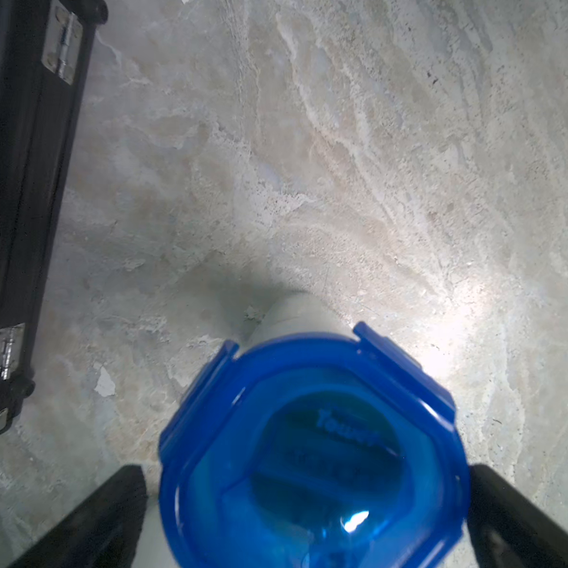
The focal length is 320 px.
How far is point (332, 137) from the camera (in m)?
0.22
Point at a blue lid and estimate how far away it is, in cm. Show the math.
Pixel: (376, 486)
Edge pixels: (159, 448), (462, 448)
Span in the image = 462 - 159 = 303 px
Real span ≈ 8.5 cm
Depth = focal length * real span / span in the image = 320 * 8.5 / 303 = 9.0 cm
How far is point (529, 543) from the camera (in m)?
0.07
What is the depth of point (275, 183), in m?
0.22
